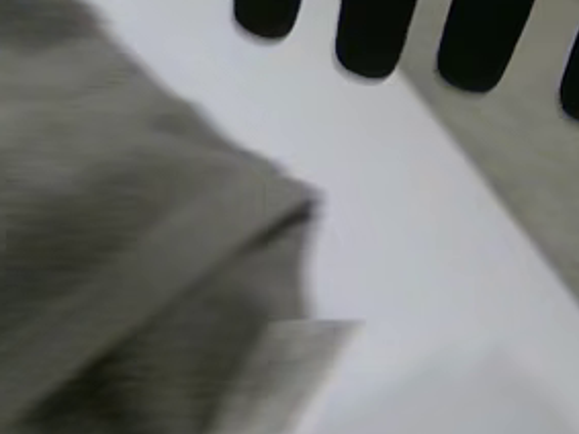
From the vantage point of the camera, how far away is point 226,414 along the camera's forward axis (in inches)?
11.53

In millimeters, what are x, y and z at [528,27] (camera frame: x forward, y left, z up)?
(626, -180, 142)

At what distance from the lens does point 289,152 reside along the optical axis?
0.467 meters

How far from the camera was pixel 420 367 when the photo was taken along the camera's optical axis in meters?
0.418

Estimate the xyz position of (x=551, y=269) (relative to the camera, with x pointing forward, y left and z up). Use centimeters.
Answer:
(64.5, -20.7, -4.2)

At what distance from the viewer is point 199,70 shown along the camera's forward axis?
452mm

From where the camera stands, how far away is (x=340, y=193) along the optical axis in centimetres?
47.8

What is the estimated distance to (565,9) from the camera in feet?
2.008

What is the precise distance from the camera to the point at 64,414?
0.256 metres

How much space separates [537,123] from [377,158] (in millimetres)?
173

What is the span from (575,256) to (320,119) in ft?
0.874

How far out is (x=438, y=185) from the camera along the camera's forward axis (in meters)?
0.588

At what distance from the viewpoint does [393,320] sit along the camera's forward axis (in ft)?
1.409

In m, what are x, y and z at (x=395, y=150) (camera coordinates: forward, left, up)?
(0.570, -0.074, 0.045)
